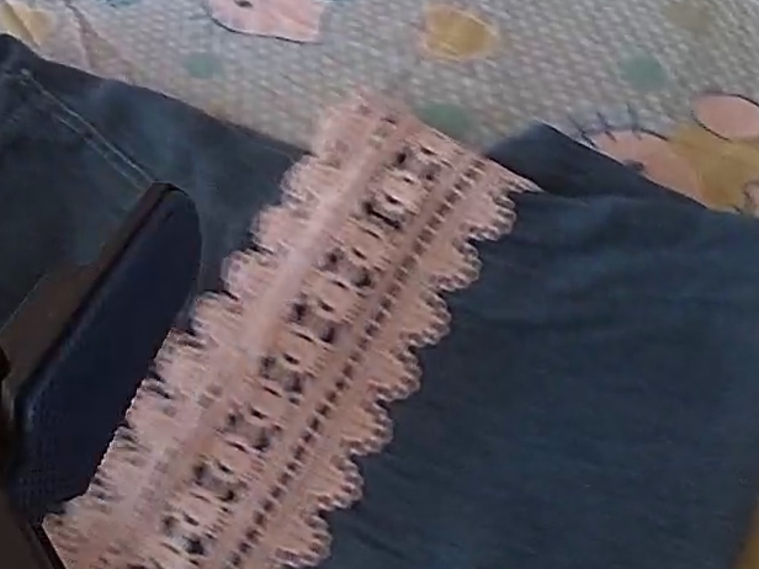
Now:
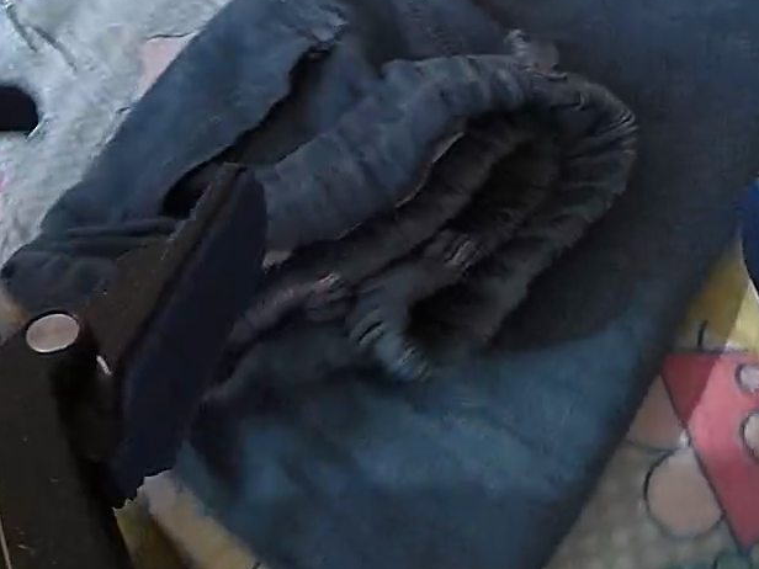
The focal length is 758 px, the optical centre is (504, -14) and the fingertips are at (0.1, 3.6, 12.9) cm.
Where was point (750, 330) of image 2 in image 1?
out of view
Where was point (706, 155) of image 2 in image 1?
[729, 436]
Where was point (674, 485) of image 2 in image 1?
out of view
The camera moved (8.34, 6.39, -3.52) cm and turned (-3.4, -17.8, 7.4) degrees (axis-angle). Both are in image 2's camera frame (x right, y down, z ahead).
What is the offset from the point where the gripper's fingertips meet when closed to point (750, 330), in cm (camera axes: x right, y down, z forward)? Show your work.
Same point in image 1: out of view, so can't triangulate
Depth by eye ≈ 16.5 cm
Right of the camera ≈ 6.0 cm
Down from the camera ≈ 8.4 cm
From the fingertips = (right, down, depth) - fingertips = (6.0, 8.4, 16.5) - (0.1, 3.6, 12.9) = (5.9, 4.8, 3.6) cm
Would the fingertips close on that exact spot? no
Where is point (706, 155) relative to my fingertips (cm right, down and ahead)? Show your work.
Same point in image 1: (729, 436)
Lens distortion: too large to triangulate
Depth by eye ≈ 19.8 cm
Right of the camera ≈ 5.5 cm
Down from the camera ≈ 4.6 cm
From the fingertips = (right, down, depth) - fingertips = (5.5, 4.6, 19.8) - (0.1, 3.6, 12.9) = (5.4, 1.0, 6.9) cm
Would the fingertips close on that exact spot? no
